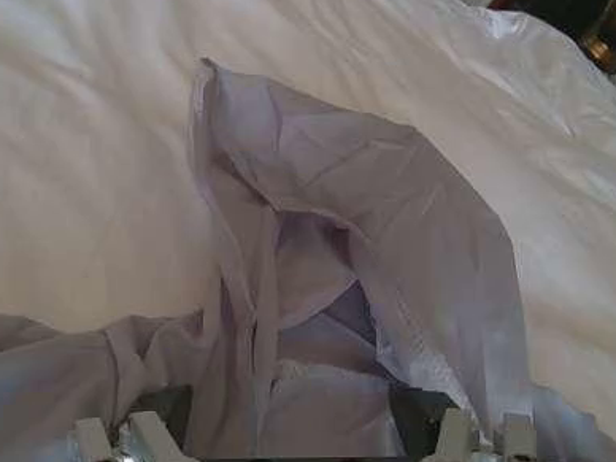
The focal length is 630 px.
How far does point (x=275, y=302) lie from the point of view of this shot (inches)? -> Depth: 10.6in.
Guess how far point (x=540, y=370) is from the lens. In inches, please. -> Estimated at 17.1in.
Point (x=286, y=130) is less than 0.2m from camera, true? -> No.
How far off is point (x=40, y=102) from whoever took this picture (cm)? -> The depth is 29.4cm.
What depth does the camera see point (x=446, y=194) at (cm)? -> About 32.4cm.
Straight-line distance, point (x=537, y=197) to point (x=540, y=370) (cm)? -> 29.5cm or so.
